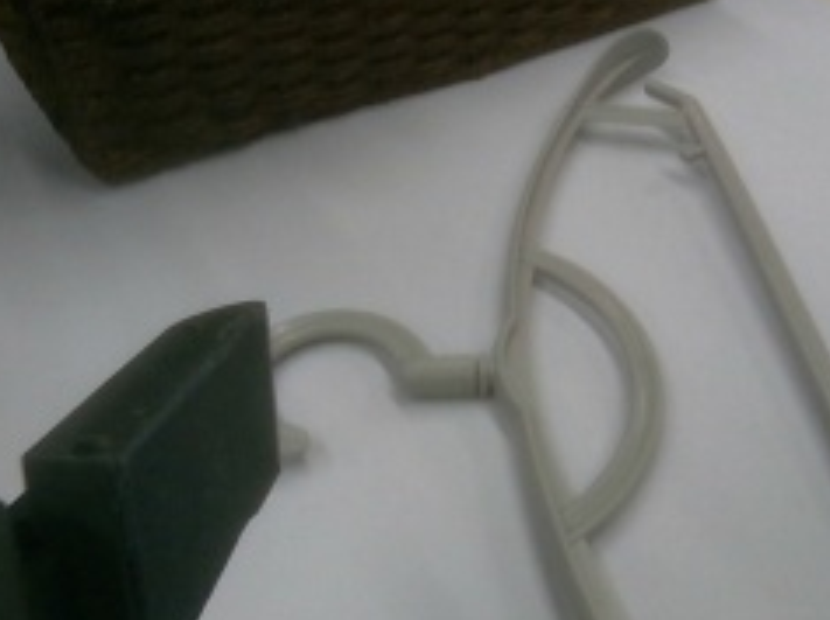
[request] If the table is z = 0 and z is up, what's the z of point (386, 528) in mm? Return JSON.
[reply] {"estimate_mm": 0}
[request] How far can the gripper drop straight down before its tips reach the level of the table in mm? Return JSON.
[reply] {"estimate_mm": 108}
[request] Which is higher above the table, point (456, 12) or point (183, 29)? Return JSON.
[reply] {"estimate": "point (183, 29)"}
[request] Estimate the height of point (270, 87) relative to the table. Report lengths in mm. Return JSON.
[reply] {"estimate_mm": 25}
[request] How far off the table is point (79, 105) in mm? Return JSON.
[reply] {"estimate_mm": 39}
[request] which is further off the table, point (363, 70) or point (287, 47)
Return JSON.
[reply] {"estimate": "point (287, 47)"}
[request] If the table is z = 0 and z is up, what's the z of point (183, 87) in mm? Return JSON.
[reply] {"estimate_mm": 36}
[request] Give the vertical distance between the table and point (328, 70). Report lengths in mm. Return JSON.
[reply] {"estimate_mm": 25}
